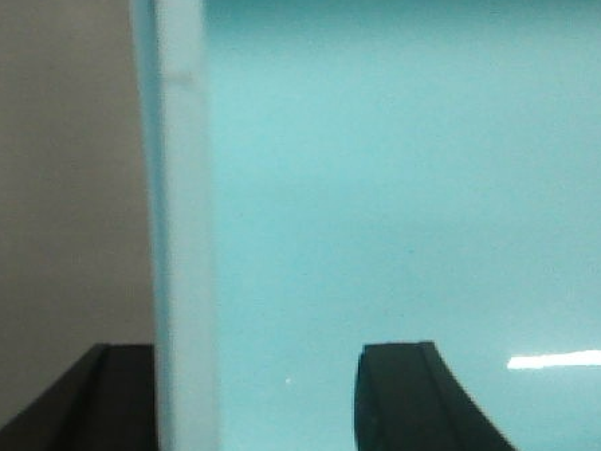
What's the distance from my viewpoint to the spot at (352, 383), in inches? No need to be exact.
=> I'd say 8 inches.
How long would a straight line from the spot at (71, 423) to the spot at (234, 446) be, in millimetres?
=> I get 143 millimetres.
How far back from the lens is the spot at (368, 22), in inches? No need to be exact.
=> Looks like 8 inches.
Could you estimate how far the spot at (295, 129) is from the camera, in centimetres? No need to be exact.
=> Close to 20 centimetres.
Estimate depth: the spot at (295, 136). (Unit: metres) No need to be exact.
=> The camera is 0.20 metres from the spot at (295, 136).
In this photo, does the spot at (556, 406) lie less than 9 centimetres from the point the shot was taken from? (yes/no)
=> no
